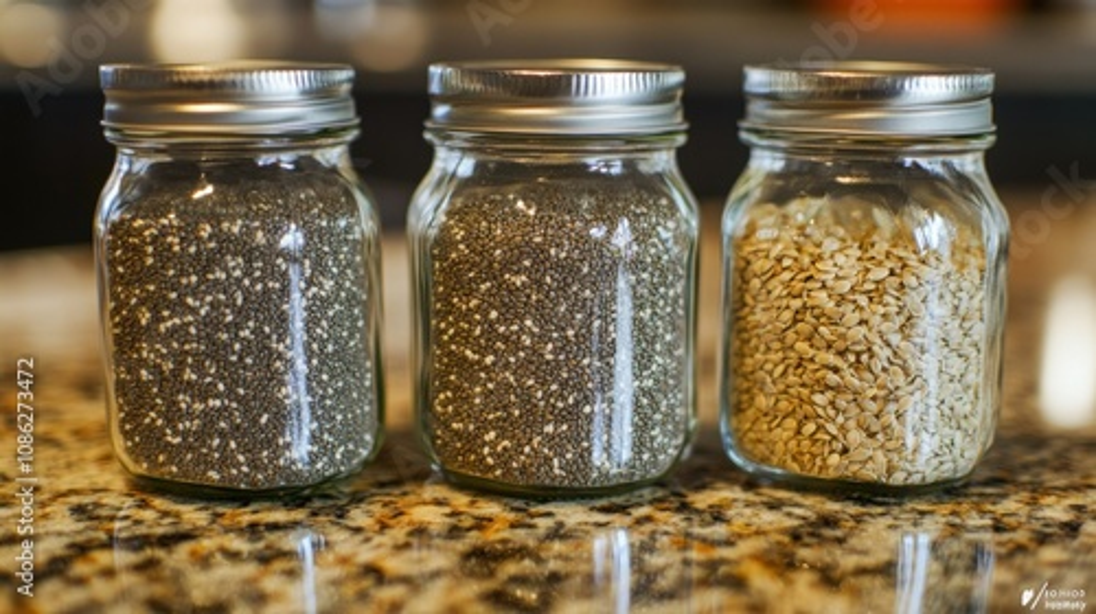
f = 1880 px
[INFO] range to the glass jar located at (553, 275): 21 in
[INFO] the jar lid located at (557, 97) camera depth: 21 in
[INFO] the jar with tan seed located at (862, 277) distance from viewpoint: 21 in
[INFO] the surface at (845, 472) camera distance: 21 in
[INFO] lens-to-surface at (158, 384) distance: 21 in
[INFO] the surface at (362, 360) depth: 22 in
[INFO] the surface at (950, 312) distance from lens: 21 in
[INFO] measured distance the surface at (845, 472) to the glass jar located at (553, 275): 4 in
